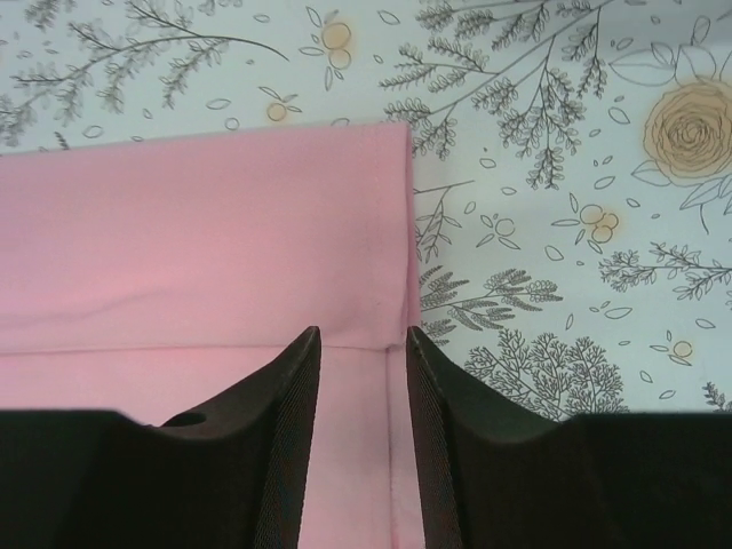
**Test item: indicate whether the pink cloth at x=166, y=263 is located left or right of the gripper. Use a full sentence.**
Relative to the gripper, the pink cloth is on the left.

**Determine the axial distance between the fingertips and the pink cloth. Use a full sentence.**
Measured along the approach axis, the fingertips are short of the pink cloth by 6.7 cm.

